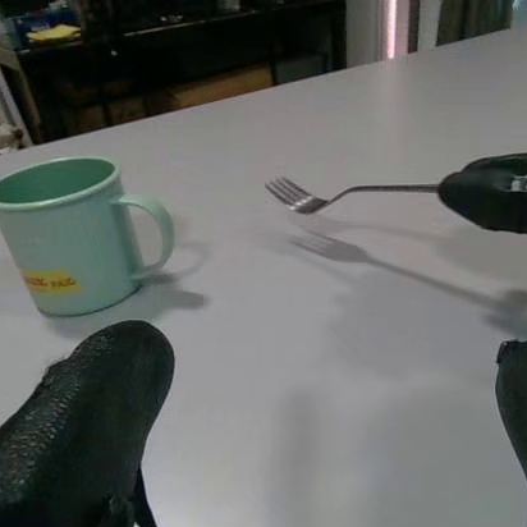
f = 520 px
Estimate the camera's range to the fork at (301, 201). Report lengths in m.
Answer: 0.384 meters.
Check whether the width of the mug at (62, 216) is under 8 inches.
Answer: Yes.
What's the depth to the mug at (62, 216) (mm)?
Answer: 287 millimeters.
